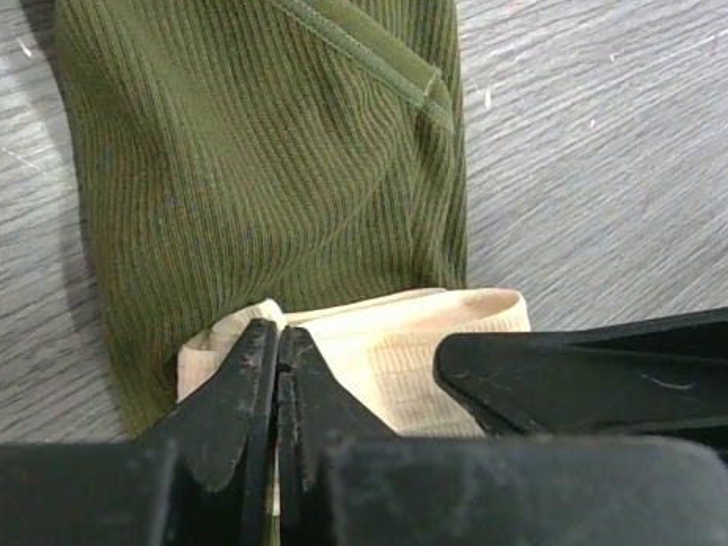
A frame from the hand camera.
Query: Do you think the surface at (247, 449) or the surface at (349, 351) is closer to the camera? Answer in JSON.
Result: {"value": "surface at (247, 449)"}
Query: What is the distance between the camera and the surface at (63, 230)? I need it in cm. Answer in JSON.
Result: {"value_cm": 13.1}
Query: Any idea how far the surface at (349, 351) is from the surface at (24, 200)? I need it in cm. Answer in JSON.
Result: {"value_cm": 7.6}
